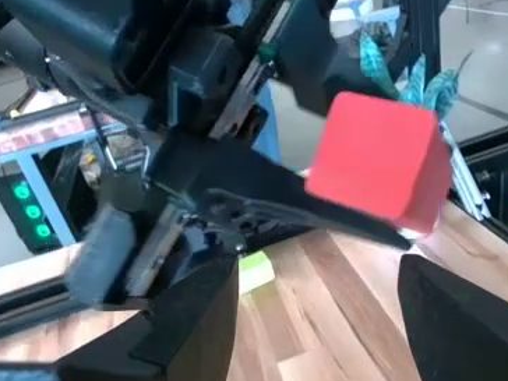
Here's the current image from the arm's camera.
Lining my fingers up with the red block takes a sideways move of 0.015 m right.
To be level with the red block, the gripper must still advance 0.017 m.
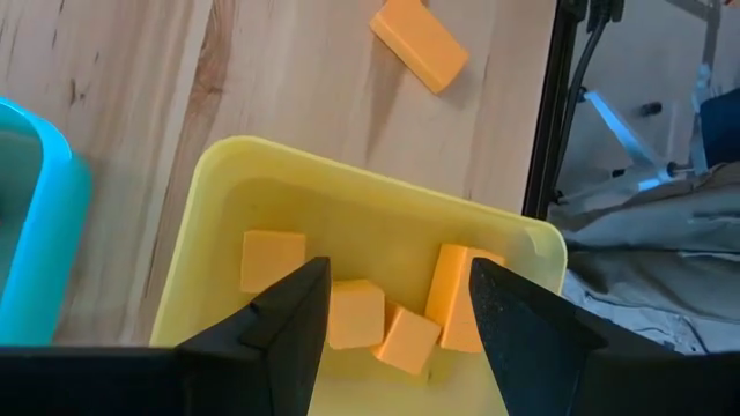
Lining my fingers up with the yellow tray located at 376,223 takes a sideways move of 0.008 m left.
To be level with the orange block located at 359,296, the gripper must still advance 0.079 m.
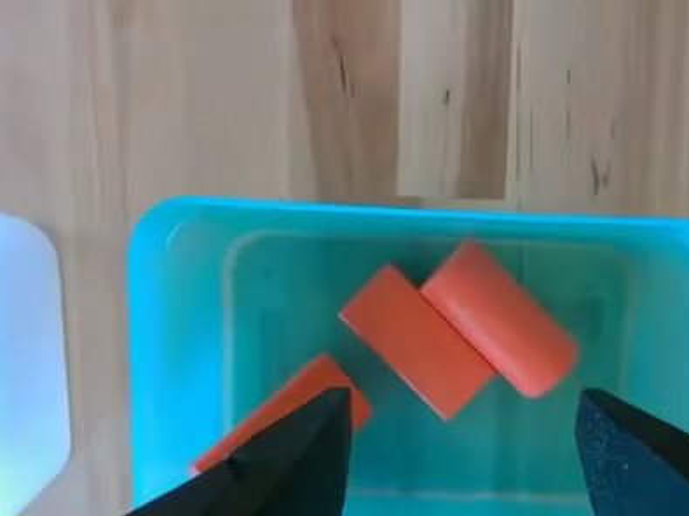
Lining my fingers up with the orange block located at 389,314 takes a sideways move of 0.023 m left.
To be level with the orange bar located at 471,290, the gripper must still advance 0.104 m.
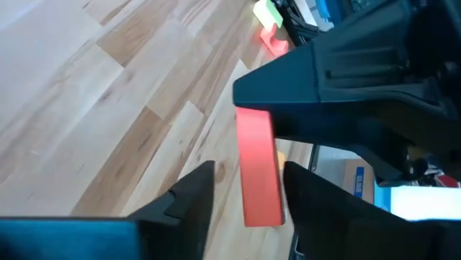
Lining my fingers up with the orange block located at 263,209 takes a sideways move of 0.002 m right.
